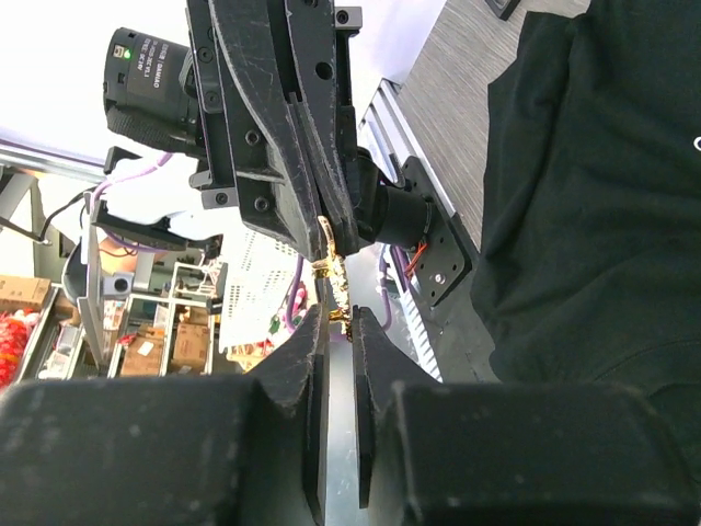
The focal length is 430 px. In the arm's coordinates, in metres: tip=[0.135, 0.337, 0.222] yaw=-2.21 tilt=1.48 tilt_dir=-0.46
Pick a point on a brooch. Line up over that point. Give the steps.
Brooch: pixel (334, 275)
Going straight down, the gripper lands at: (681, 379)
Offset right in the picture ≈ 0.012 m, after correcting for the viewing angle (in raw pixels, the point is left of the landing spot)
Offset up in the picture ≈ 0.007 m
Picture right, in the arm's axes = (cos(yaw), sin(yaw)) = (cos(-2.21), sin(-2.21)) = (-0.597, -0.803)
Picture up, in the arm's axes = (-sin(yaw), cos(yaw)) = (0.803, -0.597)
Move = offset right · picture right + offset up · picture up = 0.012 · (-0.597, -0.803) + 0.007 · (0.803, -0.597) = (-0.002, -0.014) m
Goal = tip + move = (0.135, 0.337) + (-0.002, -0.014) = (0.133, 0.323) m
Length of the move = √((-0.002)² + (-0.014)²) = 0.014 m
Lined up to begin with (within 0.02 m)? 0.014 < 0.02, so yes
